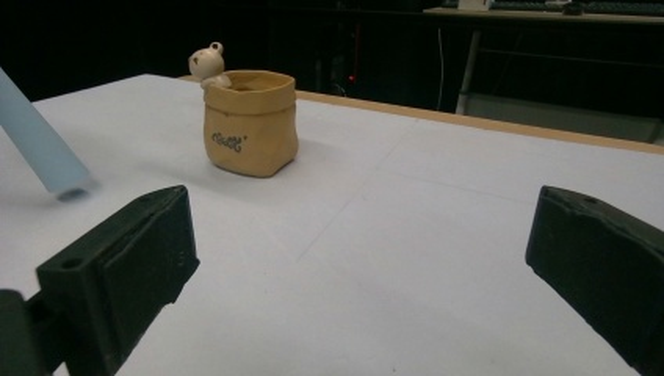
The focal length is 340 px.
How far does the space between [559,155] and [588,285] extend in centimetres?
31.4

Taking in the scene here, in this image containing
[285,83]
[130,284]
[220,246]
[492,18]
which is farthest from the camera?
[492,18]

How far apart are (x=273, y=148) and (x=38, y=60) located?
112.0 cm

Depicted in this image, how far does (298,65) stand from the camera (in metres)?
1.58

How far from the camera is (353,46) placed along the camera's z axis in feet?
6.40

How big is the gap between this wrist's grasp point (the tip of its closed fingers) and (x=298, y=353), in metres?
0.09

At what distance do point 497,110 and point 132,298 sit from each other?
1.76m

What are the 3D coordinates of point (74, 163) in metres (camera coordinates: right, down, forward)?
(-0.201, -0.019, 0.264)

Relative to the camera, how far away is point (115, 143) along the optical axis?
1.198ft

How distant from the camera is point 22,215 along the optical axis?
0.25 meters

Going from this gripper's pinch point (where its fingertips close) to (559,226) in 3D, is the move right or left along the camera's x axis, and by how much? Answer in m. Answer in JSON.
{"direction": "right", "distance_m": 0.045}

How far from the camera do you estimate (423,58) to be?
5.242ft

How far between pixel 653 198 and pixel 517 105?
1.44 metres

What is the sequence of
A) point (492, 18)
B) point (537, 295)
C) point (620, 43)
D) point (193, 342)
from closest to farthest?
point (193, 342) < point (537, 295) < point (492, 18) < point (620, 43)

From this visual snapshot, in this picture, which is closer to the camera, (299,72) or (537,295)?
(537,295)

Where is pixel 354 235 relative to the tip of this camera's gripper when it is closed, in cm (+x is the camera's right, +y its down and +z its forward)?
(0.7, 2.6, 11.9)

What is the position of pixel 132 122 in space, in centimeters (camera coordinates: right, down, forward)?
(-24.5, -8.0, 41.7)

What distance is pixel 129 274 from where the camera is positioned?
0.06m

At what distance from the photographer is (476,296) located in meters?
0.19

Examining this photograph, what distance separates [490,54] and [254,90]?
1.50m

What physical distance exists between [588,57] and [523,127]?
4.120 ft

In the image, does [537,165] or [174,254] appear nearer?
[174,254]

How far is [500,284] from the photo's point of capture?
19.4 centimetres

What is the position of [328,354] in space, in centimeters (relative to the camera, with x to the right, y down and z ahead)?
(-0.2, 7.8, 15.8)

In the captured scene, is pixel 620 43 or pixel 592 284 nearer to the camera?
pixel 592 284

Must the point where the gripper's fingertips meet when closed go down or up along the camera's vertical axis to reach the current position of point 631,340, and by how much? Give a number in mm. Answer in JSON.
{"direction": "down", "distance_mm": 23}

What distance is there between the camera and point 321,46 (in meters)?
1.90
